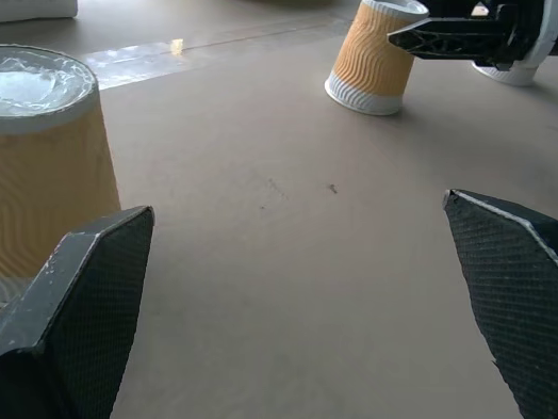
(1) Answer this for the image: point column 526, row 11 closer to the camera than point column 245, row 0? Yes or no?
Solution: Yes.
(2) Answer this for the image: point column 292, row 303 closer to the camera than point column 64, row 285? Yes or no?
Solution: No.
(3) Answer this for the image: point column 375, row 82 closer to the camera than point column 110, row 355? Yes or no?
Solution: No.
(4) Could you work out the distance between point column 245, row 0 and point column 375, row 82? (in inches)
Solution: Looks like 11.0 inches.
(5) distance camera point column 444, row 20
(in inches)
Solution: 11.6 inches from the camera.
